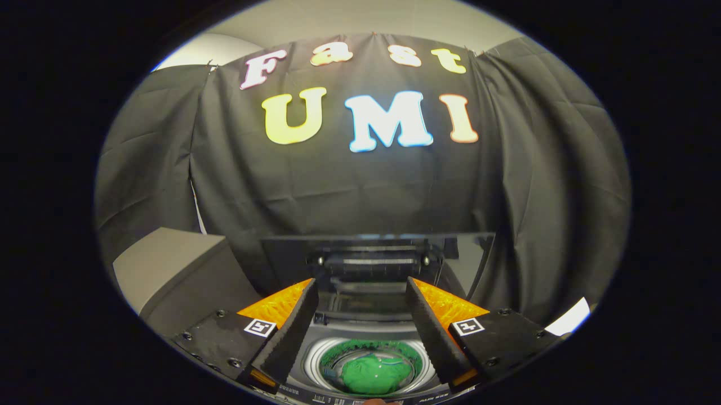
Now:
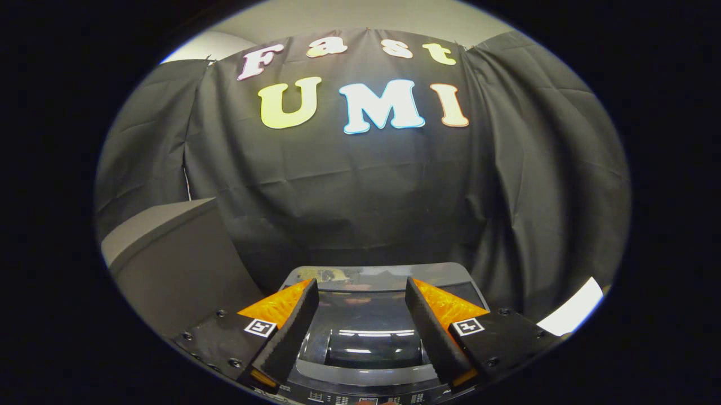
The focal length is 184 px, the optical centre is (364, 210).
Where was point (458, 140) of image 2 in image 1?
[466, 156]
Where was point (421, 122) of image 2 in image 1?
[429, 140]
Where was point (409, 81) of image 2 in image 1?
[418, 93]
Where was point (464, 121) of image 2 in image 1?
[473, 136]
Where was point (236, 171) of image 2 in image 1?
[242, 185]
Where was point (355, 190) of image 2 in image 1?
[360, 209]
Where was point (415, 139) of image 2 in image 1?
[423, 157]
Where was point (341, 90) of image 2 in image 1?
[347, 102]
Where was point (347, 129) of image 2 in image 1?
[353, 146]
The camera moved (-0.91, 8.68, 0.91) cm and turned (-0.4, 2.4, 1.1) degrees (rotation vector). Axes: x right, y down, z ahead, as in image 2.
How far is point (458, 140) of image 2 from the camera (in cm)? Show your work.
Match in image 1: (466, 156)
Lens distortion: too large to triangulate
Depth ≈ 73.5 cm
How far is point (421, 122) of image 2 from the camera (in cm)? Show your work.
Match in image 1: (429, 140)
Lens distortion: too large to triangulate
Depth ≈ 70.4 cm
